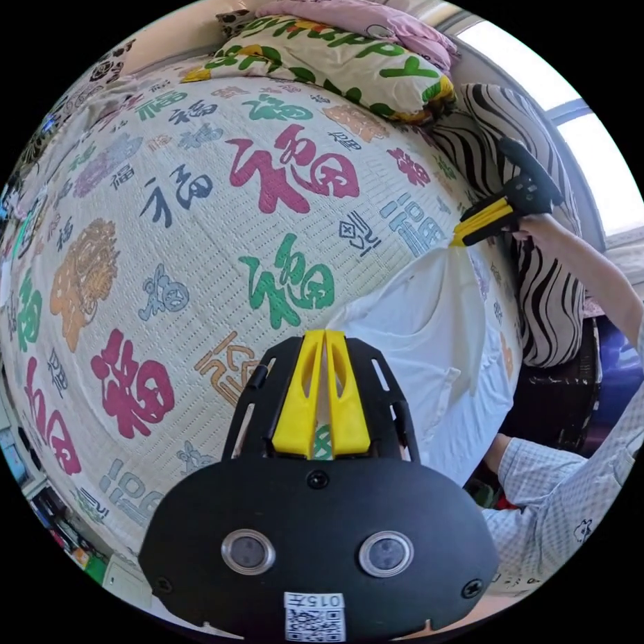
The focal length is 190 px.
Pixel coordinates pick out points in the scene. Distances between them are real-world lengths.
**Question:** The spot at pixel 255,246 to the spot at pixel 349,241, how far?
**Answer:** ~5.5 in.

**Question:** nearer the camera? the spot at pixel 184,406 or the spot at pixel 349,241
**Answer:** The spot at pixel 184,406.

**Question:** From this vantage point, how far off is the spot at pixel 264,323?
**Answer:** ~9.1 in.

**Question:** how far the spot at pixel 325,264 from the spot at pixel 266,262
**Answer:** ~3.2 in.

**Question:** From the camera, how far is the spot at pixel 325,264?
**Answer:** ~10.5 in.

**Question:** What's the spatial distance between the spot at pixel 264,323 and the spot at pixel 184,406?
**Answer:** ~5.8 in.

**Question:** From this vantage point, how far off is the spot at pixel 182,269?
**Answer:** ~8.1 in.

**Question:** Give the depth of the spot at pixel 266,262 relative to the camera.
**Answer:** ~9.4 in.

